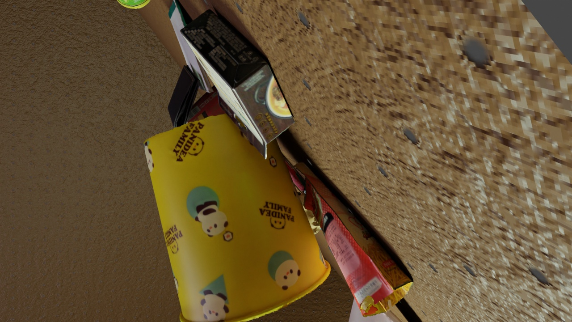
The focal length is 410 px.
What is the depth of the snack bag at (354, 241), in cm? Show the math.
Endpoints: (289, 170), (402, 299)
Real size ≈ 23.4 cm
Apparent size = sqrt((402 - 289)^2 + (299 - 170)^2) = 171 px
Distance = focal length * real size / apparent size = 410 * 23.4 / 171 = 56.1 cm
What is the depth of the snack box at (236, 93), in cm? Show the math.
Endpoints: (192, 20), (267, 156)
Real size ≈ 16.9 cm
Apparent size = sqrt((267 - 192)^2 + (156 - 20)^2) = 155 px
Distance = focal length * real size / apparent size = 410 * 16.9 / 155 = 44.7 cm
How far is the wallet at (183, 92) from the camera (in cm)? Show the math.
Endpoints: (192, 72), (173, 126)
Real size ≈ 10.1 cm
Apparent size = sqrt((192 - 173)^2 + (126 - 72)^2) = 57 px
Distance = focal length * real size / apparent size = 410 * 10.1 / 57 = 72.6 cm
